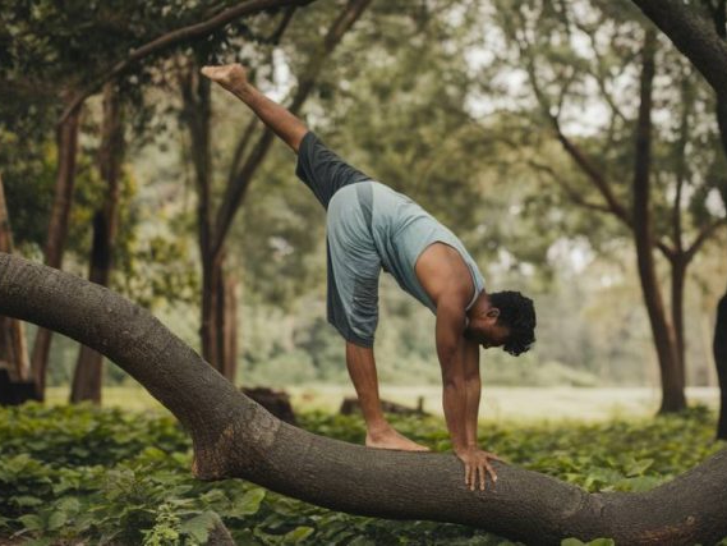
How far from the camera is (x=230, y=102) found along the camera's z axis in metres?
20.9

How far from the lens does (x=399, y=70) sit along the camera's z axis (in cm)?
2050

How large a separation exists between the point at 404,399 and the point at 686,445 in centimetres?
2207

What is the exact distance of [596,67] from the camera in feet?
61.4

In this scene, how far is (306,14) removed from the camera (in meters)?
17.1

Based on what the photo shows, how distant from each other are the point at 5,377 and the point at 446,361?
987cm

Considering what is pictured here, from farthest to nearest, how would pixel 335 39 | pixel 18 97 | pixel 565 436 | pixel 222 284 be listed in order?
1. pixel 222 284
2. pixel 335 39
3. pixel 565 436
4. pixel 18 97

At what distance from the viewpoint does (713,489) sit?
5.10 metres

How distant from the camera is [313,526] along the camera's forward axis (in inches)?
234

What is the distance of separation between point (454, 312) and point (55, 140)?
47.3 ft

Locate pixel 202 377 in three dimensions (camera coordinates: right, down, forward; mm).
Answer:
(-755, 491, 4749)

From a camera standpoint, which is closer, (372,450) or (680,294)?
(372,450)

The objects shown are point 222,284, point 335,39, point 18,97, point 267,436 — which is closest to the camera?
point 267,436

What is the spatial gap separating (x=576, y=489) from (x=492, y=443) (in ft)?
15.4

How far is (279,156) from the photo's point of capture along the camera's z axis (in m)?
24.3

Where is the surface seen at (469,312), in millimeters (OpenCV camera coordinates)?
(548, 205, 5198)

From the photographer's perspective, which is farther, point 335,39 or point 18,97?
point 335,39

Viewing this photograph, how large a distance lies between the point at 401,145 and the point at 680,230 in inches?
241

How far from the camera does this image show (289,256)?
30338 millimetres

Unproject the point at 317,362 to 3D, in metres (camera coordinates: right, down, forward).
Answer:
(-2.15, 4.20, 47.36)

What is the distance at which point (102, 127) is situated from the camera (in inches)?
676

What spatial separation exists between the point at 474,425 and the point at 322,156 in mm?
1667

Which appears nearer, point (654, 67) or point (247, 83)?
point (247, 83)
